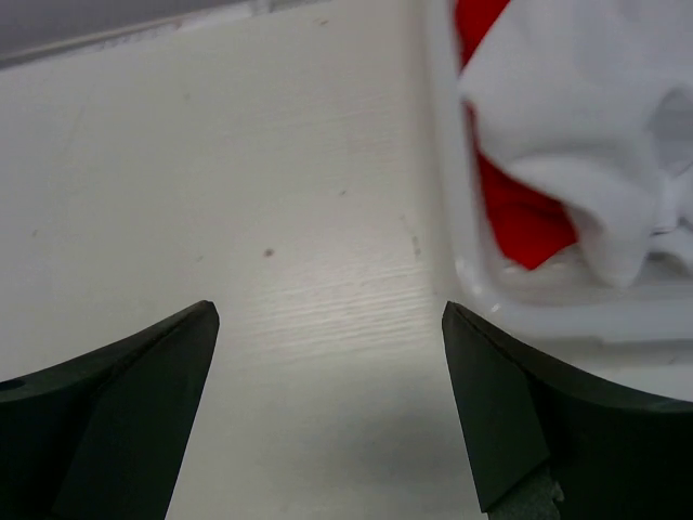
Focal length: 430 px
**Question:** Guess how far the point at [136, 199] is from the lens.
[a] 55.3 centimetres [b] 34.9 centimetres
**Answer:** b

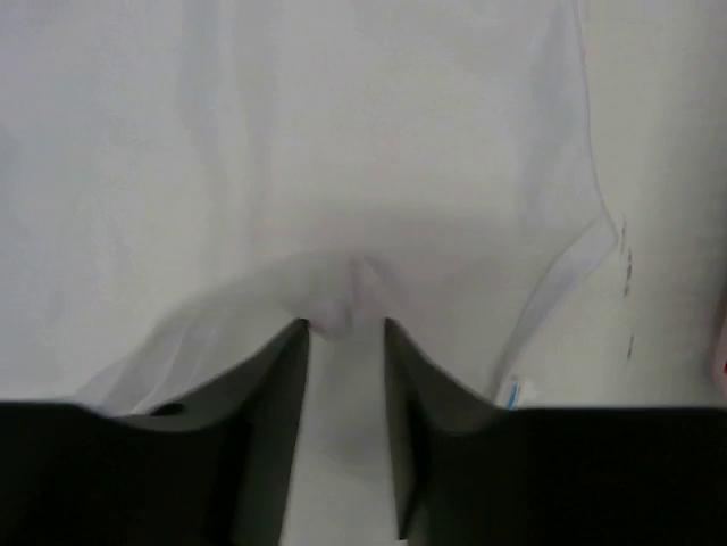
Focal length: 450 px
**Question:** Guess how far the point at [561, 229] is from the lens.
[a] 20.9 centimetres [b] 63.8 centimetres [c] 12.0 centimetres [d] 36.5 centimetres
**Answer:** a

